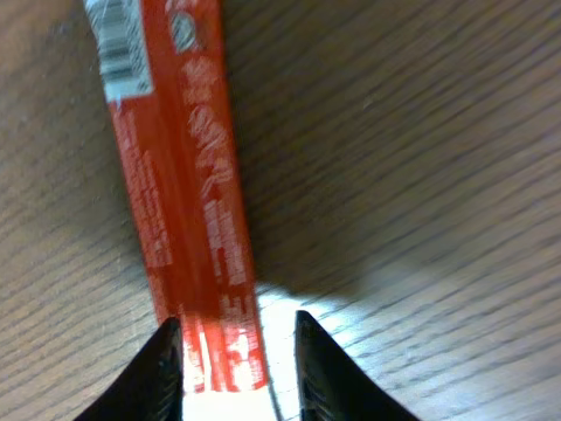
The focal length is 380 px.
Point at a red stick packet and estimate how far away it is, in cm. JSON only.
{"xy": [158, 35], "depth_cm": 8.6}
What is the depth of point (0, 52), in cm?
10.1
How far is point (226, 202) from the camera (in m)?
0.10
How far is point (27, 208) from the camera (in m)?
0.11
